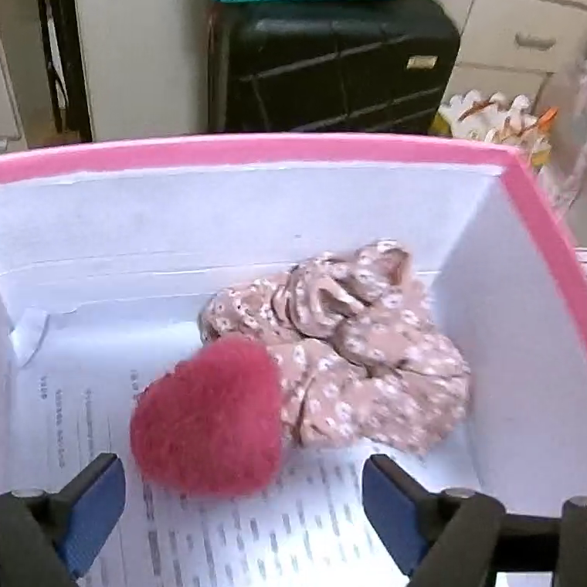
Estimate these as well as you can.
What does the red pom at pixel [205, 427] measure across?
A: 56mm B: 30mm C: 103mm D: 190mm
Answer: A
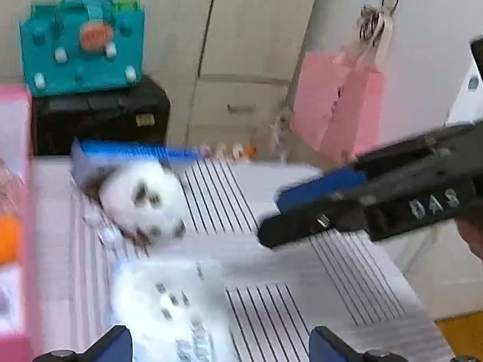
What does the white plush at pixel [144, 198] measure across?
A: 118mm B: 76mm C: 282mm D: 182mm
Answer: B
